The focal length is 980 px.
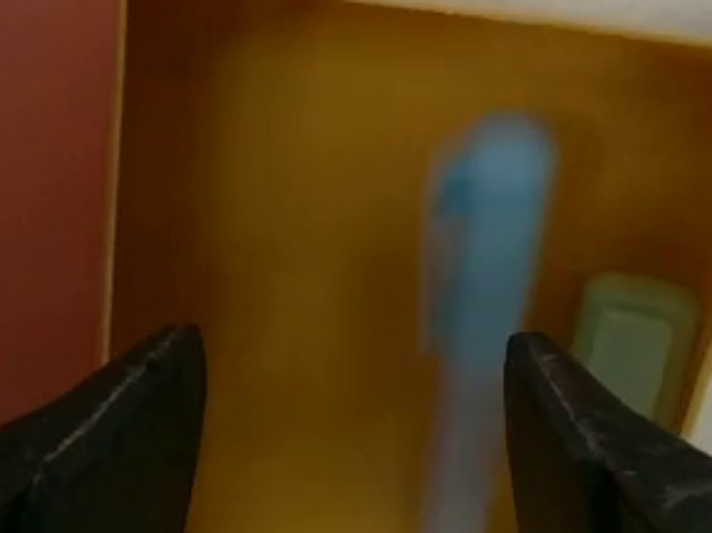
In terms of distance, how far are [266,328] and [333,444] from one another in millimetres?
33

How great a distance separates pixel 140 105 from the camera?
23.6cm

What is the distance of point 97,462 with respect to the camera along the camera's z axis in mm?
103

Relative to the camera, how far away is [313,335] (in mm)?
236

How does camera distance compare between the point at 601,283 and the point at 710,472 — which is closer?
the point at 710,472

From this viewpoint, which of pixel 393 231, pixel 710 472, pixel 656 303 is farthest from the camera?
pixel 393 231

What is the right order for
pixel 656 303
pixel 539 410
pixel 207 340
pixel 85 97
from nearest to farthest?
pixel 539 410, pixel 85 97, pixel 656 303, pixel 207 340

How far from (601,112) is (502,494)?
0.091 metres

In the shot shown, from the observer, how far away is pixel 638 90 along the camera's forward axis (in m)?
0.191

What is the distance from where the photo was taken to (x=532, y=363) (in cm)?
12.8

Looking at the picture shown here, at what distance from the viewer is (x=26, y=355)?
14.6 cm

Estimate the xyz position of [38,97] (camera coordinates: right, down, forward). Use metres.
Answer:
(-0.044, -0.023, 0.135)

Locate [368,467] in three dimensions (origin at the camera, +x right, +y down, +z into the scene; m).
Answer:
(0.003, 0.049, 0.239)

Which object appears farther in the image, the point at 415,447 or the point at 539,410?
the point at 415,447

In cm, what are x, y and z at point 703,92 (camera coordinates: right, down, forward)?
(6.8, -3.4, 18.7)

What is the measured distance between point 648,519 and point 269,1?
168 millimetres

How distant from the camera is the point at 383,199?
22.0 cm

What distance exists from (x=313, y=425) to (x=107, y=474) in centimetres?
13.7

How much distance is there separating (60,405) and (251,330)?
5.13 inches

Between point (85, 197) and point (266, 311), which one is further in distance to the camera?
point (266, 311)

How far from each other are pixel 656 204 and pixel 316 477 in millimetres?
108

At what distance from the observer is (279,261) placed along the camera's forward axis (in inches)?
9.22

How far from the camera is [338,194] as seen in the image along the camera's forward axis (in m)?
0.224
